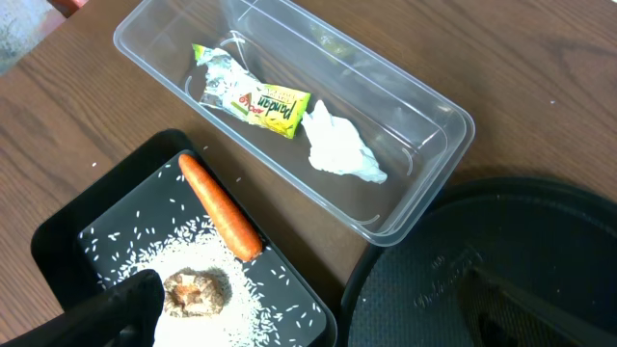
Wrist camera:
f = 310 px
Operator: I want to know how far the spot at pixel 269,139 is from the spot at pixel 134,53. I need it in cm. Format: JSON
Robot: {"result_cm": 15.7}
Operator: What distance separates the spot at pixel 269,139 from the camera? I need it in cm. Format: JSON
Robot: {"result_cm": 35.7}
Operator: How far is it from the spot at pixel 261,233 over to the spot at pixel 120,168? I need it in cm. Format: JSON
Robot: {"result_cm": 16.2}
